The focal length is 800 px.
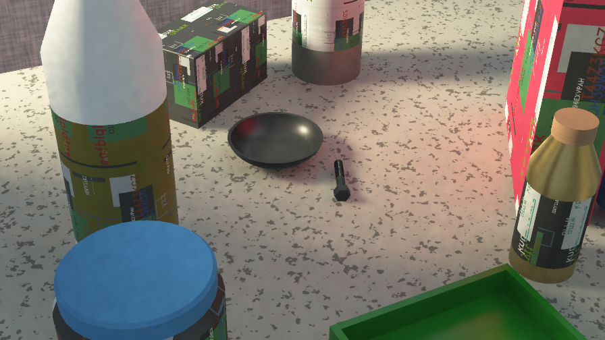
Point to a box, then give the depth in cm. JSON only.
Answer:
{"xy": [213, 59], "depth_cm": 76.6}

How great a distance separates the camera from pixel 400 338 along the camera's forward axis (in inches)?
21.91

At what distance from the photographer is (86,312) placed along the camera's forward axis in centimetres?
38.4

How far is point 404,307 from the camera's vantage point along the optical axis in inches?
21.80

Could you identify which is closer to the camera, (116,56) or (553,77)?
(116,56)

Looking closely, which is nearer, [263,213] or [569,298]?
[569,298]

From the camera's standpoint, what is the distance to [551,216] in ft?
1.885

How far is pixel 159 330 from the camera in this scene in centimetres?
38.3

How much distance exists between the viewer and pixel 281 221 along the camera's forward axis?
666mm

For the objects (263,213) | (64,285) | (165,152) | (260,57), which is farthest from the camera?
(260,57)

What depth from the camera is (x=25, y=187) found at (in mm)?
699

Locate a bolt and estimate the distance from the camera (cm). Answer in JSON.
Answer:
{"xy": [341, 187], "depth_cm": 68.6}

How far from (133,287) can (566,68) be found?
36.3 cm

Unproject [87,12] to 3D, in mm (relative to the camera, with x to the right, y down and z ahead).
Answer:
(-127, -93, 474)

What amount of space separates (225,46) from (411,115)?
19.8 cm

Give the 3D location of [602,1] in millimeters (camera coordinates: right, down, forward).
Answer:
(208, -117, 559)

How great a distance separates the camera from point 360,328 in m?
0.544

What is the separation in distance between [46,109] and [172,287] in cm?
46.8

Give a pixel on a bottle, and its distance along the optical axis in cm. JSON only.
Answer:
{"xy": [557, 199], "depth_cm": 56.6}

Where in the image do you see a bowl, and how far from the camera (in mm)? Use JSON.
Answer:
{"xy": [275, 139], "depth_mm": 761}

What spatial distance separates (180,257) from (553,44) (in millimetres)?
327
